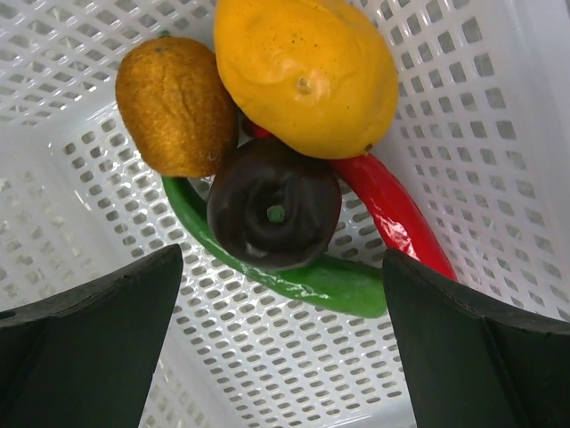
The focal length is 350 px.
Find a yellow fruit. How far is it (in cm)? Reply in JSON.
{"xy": [305, 66], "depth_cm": 12.5}
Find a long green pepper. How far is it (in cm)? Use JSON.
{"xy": [335, 284], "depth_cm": 19.1}
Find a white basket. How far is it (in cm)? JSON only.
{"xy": [476, 144], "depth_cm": 12.8}
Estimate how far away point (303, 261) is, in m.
0.16
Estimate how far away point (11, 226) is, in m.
0.19
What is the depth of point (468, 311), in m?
0.08
